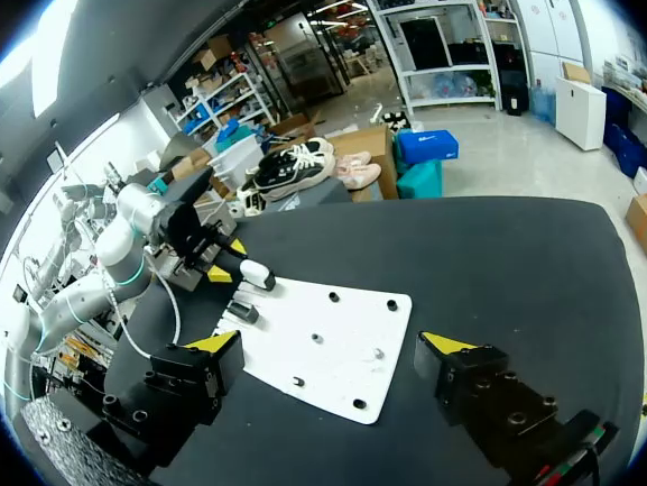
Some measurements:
If you stretched a string from the point at (225, 292) straight to the point at (349, 352), how long would it be?
28.8 cm
If you stretched a string from the point at (438, 427) straight to the point at (477, 330), how long would it be?
11.3 cm
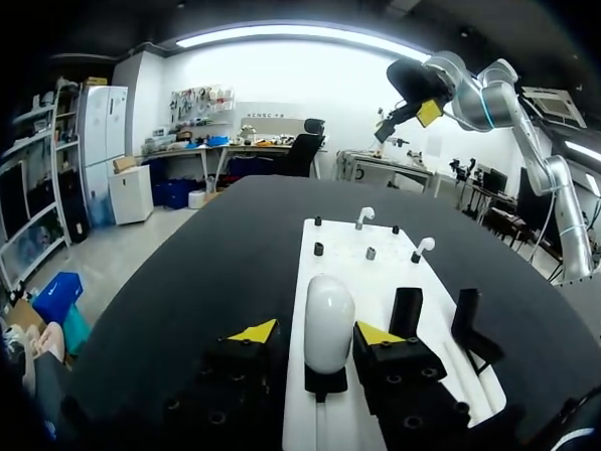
If you stretched a string from the point at (167, 367) straight to the point at (224, 200), how long would it be?
35.4 cm
If you stretched a string from the point at (289, 111) straight to the point at (453, 381), how long would it be?
312.1 cm
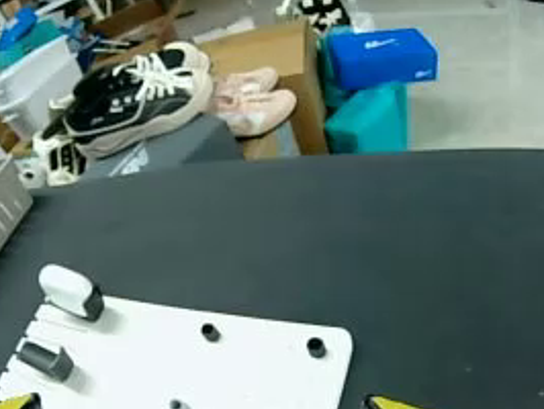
If you stretched a string from the point at (240, 350) straight to the point at (330, 78), how long would it be?
119.9 cm
If you stretched a string from the point at (389, 62) straight to the point at (48, 315), how long would it be?
118.4 cm
